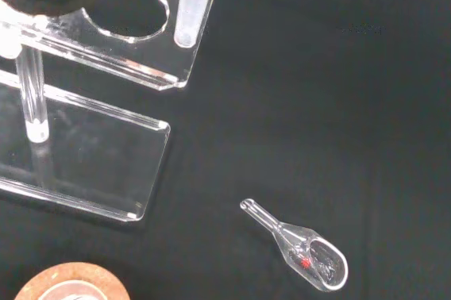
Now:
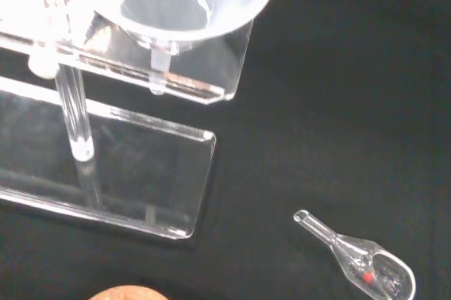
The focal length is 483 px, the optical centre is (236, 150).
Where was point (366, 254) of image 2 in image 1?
[304, 241]
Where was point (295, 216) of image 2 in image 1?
[242, 204]
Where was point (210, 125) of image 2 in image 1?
[166, 116]
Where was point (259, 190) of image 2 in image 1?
[209, 179]
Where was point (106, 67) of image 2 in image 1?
[67, 51]
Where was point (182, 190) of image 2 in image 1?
[134, 176]
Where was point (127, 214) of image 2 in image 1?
[79, 196]
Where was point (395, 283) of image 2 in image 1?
[330, 269]
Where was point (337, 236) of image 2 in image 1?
[279, 224]
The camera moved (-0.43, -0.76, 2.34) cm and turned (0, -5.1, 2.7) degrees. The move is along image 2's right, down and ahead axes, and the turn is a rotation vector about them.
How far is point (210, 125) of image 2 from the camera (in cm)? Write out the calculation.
In image 1: (166, 116)
Lens distortion: small
Without the rotation = (166, 116) rotated by (0, 5.1, -2.7) degrees = (208, 119)
Disparity in y = 119 - 125 = -6 px, too small to triangulate
Depth ≈ 42.3 cm
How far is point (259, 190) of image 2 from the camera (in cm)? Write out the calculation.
In image 1: (209, 179)
Lens distortion: small
Without the rotation = (209, 179) rotated by (0, 5.1, -2.7) degrees = (253, 179)
Disparity in y = 179 - 190 = -11 px
Pixels from centre = 179 - 150 = 29 px
Depth = (focal length * move down - pixels from centre * move ahead) / disparity = (483 * (-0.76) - 29 * 2.34) / (-11) = (-367.08 - 67.86) / (-11) = -434.94 / (-11) = 39.5 cm
